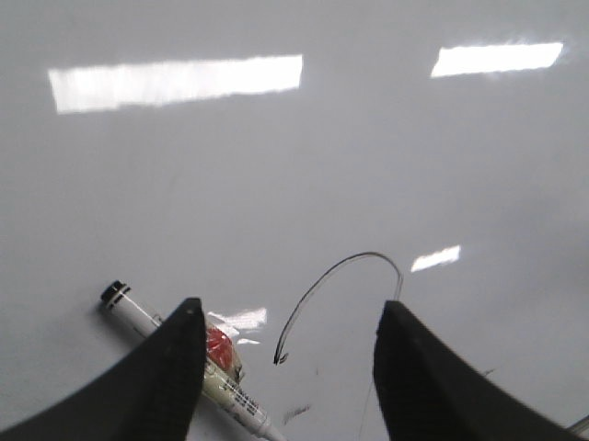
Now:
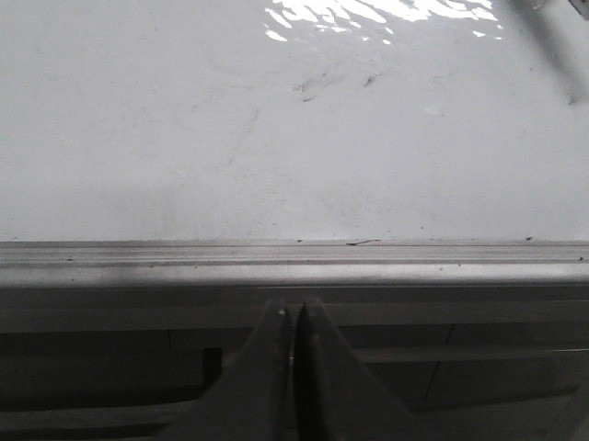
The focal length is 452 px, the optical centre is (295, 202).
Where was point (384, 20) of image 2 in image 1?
out of view
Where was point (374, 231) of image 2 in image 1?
out of view
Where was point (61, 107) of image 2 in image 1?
out of view
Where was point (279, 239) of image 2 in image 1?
out of view
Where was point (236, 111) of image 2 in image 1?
out of view
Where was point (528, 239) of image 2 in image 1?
out of view
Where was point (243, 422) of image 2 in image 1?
on the gripper
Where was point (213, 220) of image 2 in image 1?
out of view
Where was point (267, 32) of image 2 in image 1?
out of view
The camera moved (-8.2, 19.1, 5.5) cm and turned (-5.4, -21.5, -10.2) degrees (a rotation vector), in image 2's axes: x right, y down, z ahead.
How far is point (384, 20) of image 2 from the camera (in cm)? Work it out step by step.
In image 1: out of view, so can't triangulate
Depth ≈ 20.9 cm
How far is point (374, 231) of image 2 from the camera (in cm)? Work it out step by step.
In image 1: out of view, so can't triangulate
Depth ≈ 19.6 cm
